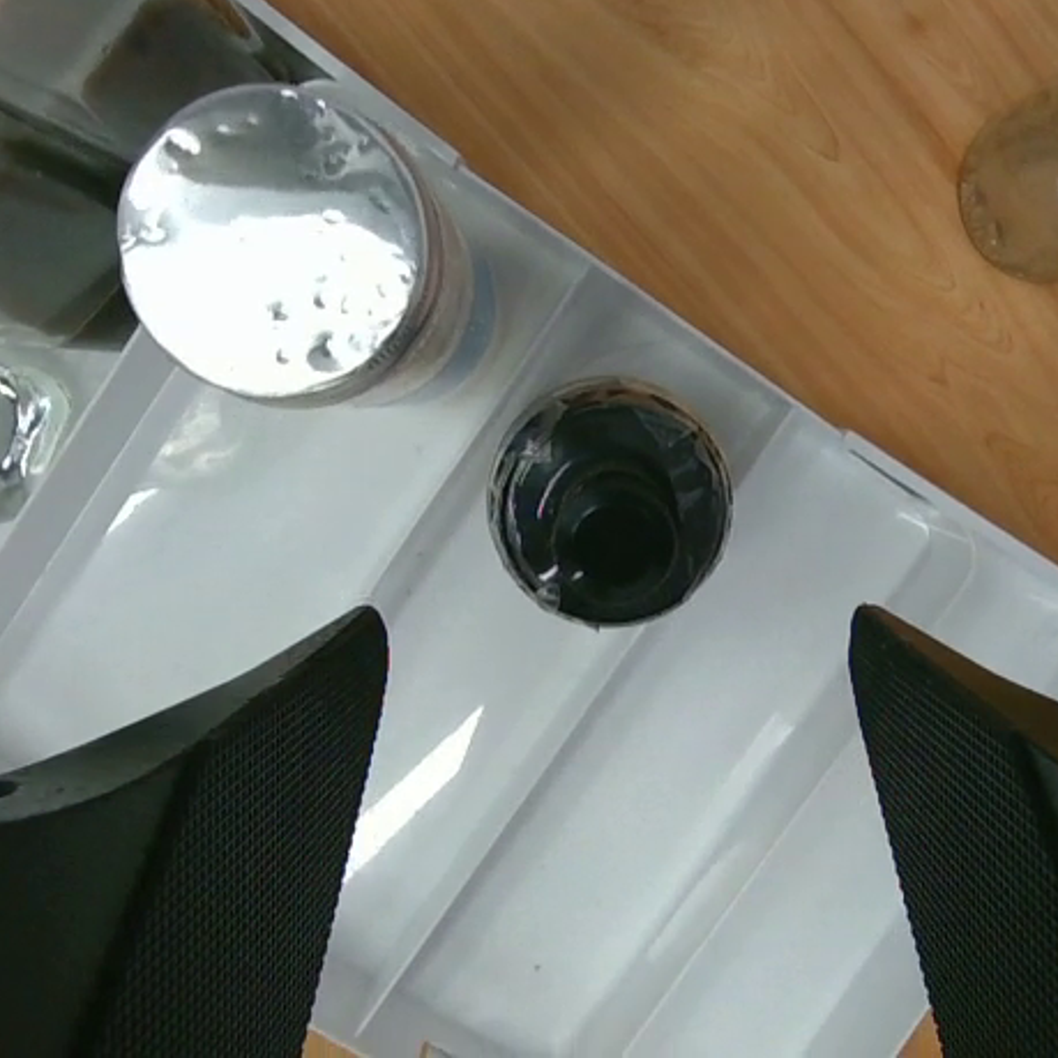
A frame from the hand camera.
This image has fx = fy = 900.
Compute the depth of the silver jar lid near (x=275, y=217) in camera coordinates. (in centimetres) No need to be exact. 16 cm or so.
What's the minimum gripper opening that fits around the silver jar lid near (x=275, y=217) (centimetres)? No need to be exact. It measures about 6 cm.
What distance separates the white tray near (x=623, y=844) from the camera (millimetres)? 334 mm from the camera.
